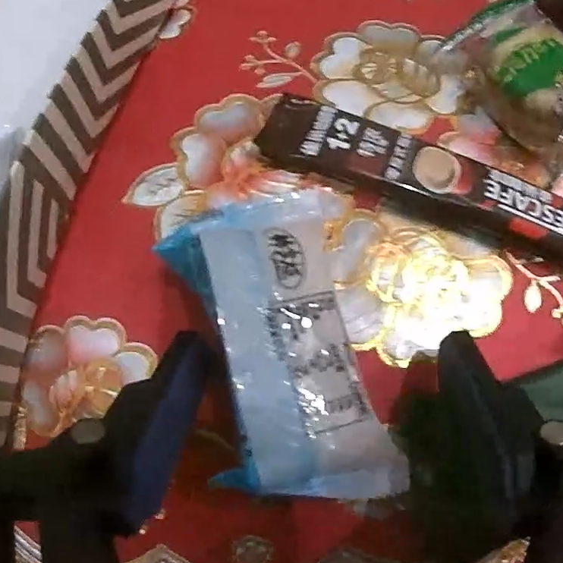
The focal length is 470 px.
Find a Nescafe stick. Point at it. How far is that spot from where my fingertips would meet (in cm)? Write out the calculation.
Where the fingertips would meet: pixel (320, 340), depth: about 13.1 cm
Nescafe stick: pixel (463, 190), depth: about 13.9 cm
Ahead = object depth - fingertip depth = 13.9 - 13.1 = 0.8 cm
Right of the fingertips: about 4.4 cm
Down from the fingertips: about -4.3 cm
Straight-line distance = sqrt(ahead^2 + right^2 + down^2) = sqrt(0.8^2 + 4.4^2 + (-4.3)^2) = 6.2 cm
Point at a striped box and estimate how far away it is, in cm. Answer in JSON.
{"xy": [77, 99], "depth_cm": 12.1}
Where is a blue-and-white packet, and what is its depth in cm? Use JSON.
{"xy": [289, 341], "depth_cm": 10.4}
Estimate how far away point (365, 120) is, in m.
0.15
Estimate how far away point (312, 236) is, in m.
0.12
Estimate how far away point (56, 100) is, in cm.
11.0
